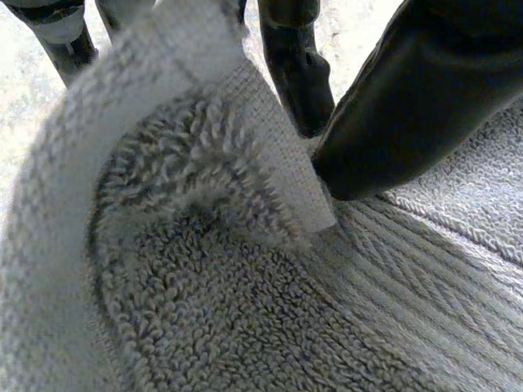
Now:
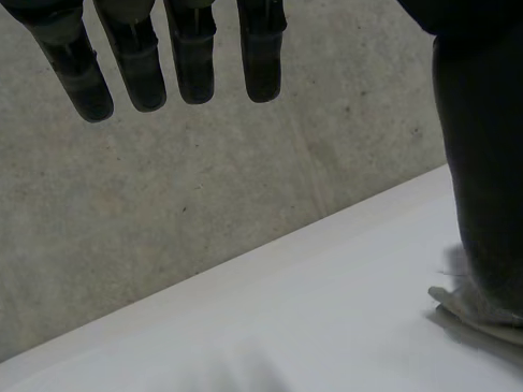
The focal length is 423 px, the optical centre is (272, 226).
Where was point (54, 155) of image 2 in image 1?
out of view
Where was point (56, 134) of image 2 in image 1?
out of view
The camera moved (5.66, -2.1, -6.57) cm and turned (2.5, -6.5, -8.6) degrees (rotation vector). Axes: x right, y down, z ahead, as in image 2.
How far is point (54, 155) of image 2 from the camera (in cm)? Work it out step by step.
Match in image 1: out of view, so can't triangulate
Depth by eye ≈ 57.9 cm
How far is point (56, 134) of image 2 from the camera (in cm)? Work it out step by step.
Match in image 1: out of view, so can't triangulate
Depth by eye ≈ 57.7 cm
